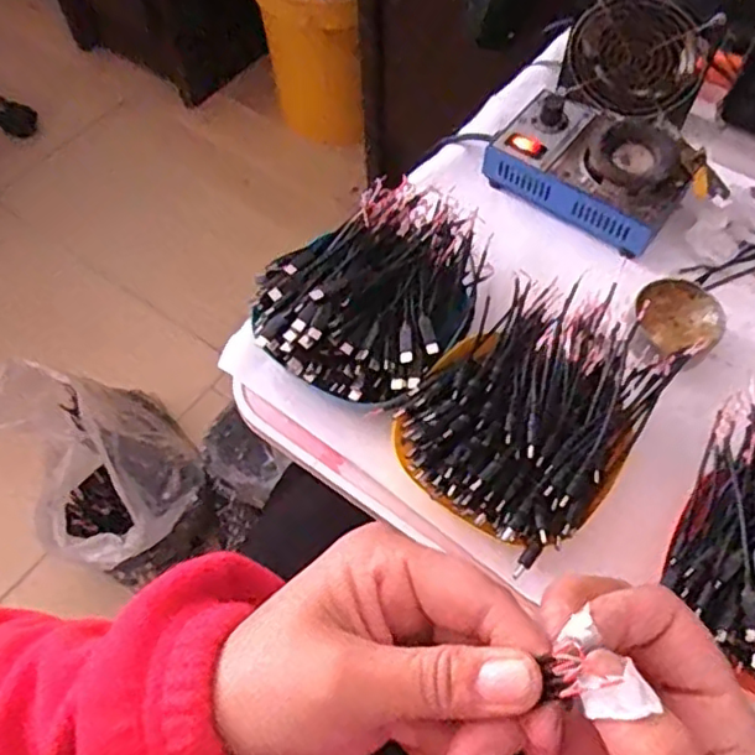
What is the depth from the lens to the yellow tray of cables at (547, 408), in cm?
48.8
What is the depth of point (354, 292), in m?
0.511
